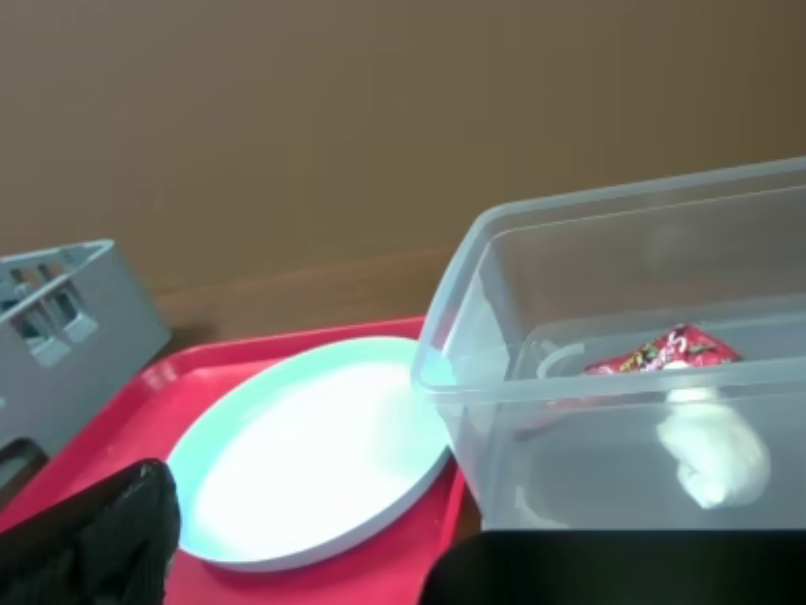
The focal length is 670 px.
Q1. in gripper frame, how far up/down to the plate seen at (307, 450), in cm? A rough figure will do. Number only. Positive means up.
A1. -21

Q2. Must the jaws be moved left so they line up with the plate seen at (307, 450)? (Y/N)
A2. Y

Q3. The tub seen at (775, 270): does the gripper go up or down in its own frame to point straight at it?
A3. down

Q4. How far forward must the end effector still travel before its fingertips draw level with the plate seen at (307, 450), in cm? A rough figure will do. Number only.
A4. 24

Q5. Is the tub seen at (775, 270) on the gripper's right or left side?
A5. right

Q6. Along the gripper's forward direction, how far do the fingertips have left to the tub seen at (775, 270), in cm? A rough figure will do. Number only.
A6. 29

